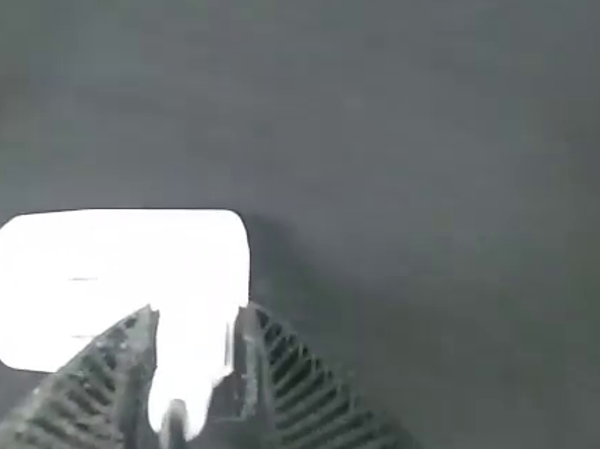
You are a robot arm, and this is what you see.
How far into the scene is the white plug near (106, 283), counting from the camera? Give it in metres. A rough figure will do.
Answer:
0.14 metres.
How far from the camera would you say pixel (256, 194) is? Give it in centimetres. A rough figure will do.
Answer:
14 centimetres.
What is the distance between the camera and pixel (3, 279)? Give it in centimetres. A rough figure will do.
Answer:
14 centimetres.
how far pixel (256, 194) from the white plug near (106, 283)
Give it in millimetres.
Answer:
38 millimetres.
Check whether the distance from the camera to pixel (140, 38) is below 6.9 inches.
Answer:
Yes.
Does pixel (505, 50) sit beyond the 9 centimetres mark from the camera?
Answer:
Yes.
